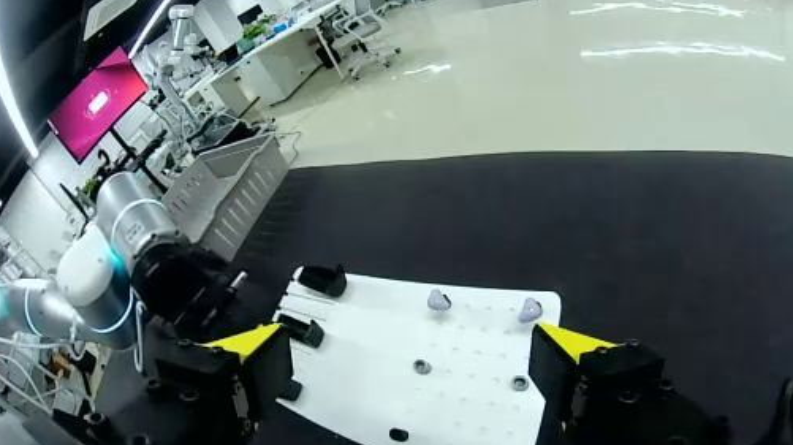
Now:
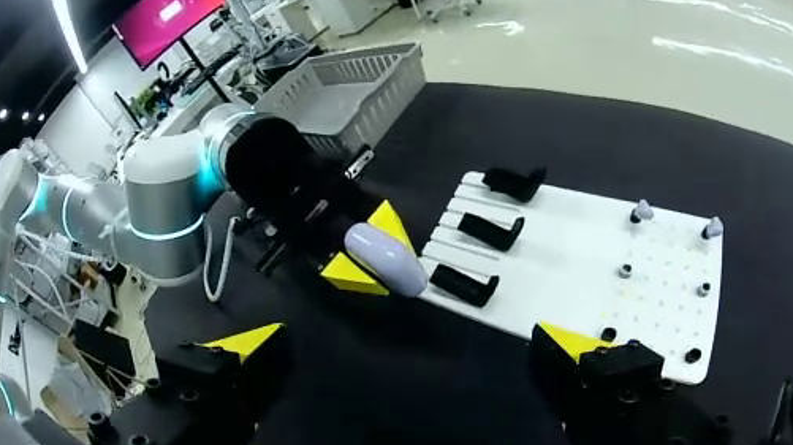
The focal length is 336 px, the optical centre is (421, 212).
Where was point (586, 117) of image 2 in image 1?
[417, 187]
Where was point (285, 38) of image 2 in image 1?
[215, 115]
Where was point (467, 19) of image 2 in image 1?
[388, 71]
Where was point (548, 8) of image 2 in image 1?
[465, 46]
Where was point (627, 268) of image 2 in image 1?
[421, 364]
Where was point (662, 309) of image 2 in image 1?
[466, 406]
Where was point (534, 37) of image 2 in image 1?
[451, 78]
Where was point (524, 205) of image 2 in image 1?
[337, 299]
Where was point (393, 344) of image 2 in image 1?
hidden
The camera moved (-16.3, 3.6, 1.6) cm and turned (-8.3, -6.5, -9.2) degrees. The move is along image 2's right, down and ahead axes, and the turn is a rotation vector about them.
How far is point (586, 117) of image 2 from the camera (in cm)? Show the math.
In image 1: (417, 187)
Lens distortion: too large to triangulate
Depth ≈ 38.6 cm
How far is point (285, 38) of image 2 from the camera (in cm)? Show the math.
In image 1: (215, 115)
Lens distortion: too large to triangulate
Depth ≈ 249.8 cm
